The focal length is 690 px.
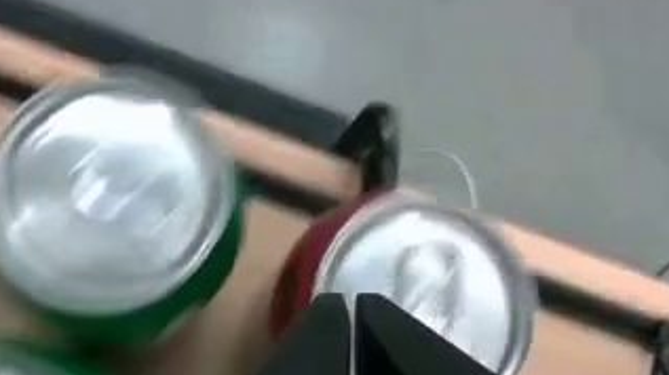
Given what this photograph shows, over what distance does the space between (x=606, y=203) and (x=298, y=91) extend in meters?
0.629

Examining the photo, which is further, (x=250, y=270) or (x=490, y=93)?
(x=490, y=93)

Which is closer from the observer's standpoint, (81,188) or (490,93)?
(81,188)

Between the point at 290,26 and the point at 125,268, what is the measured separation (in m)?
1.209

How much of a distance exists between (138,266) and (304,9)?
4.052 ft

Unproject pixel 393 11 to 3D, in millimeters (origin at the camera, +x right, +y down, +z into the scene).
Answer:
(114, -345, 1370)

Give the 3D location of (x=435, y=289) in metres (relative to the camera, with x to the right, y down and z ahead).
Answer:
(0.023, 0.024, 0.159)

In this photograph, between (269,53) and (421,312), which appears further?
(269,53)

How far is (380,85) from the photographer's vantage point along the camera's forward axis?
131.3 centimetres

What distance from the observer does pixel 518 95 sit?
4.507 ft

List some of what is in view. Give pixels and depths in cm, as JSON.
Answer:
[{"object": "red can", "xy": [425, 289], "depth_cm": 15.9}]

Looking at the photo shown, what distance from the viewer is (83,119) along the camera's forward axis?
0.153 m

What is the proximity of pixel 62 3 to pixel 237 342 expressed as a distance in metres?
1.133

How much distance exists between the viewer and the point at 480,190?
4.232ft

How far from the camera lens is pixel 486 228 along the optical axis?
0.169m

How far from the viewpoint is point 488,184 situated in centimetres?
129.7

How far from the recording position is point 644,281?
1.198 feet

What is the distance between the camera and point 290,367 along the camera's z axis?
3.02 inches
